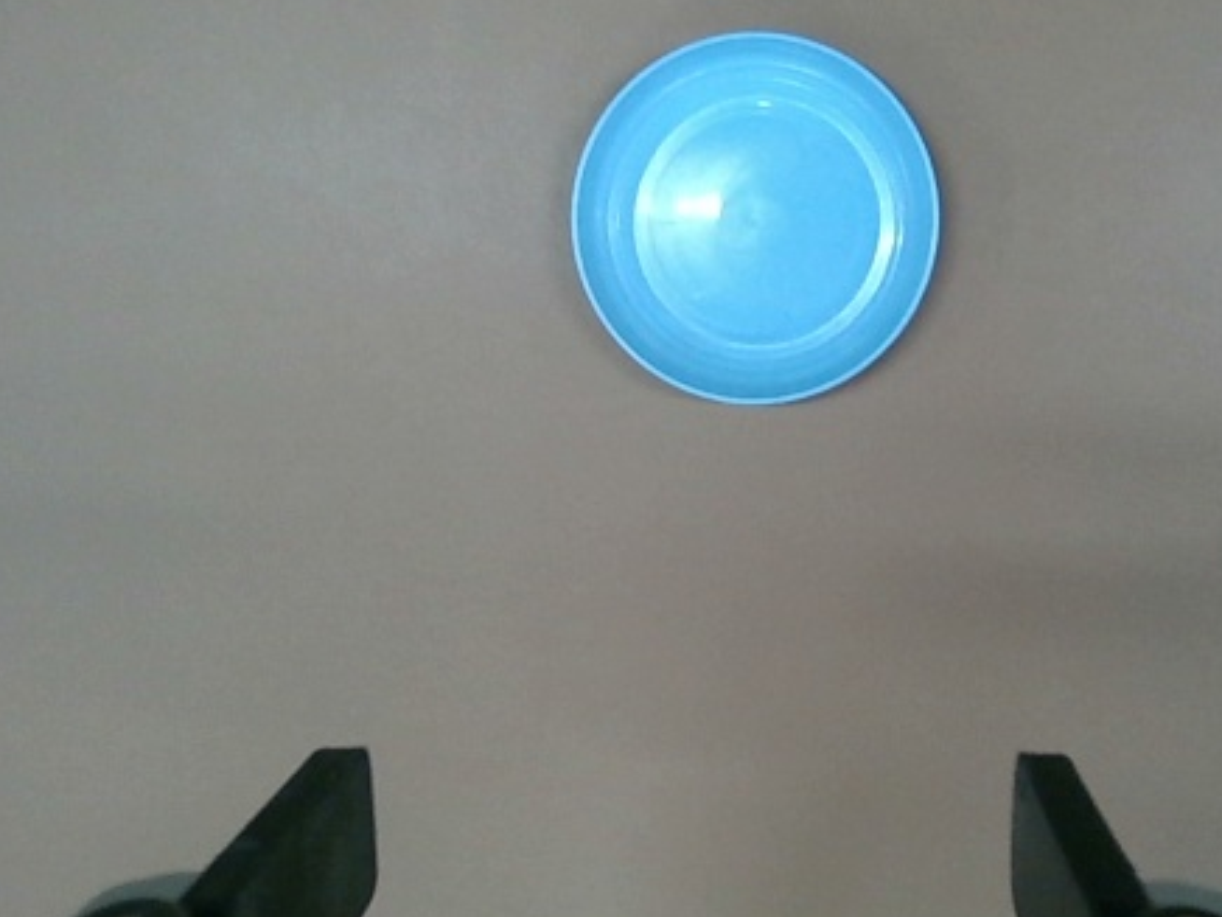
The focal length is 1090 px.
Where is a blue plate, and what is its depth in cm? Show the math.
Pixel: (755, 208)
Edge pixels: (755, 35), (755, 402)
Apparent size = 402 - 35 = 367 px
Physical size ≈ 19.8 cm
Depth = focal length * physical size / apparent size = 1090 * 19.8 / 367 = 58.8 cm
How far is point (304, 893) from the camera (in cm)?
12.8
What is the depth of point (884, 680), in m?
0.640
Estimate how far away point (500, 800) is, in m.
0.660
